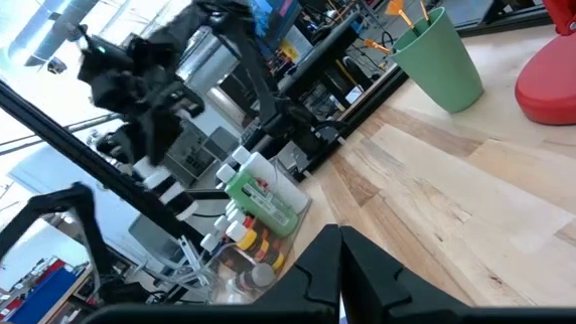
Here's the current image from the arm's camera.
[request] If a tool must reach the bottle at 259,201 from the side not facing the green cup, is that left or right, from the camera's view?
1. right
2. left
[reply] 2. left
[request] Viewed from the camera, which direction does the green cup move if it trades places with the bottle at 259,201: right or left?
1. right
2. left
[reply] 2. left
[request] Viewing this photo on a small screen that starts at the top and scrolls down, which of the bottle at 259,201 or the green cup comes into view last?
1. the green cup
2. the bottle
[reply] 2. the bottle
